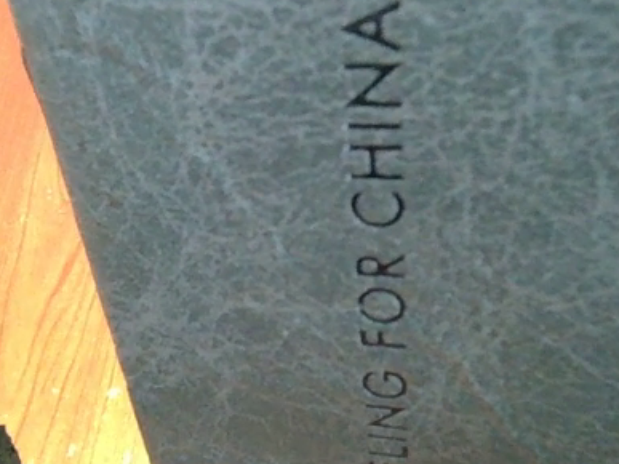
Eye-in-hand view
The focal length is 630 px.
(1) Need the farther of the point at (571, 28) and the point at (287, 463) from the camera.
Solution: the point at (287, 463)
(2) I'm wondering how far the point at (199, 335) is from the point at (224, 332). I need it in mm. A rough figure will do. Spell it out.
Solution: three millimetres
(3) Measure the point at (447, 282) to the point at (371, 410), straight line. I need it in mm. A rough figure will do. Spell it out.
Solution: twenty millimetres
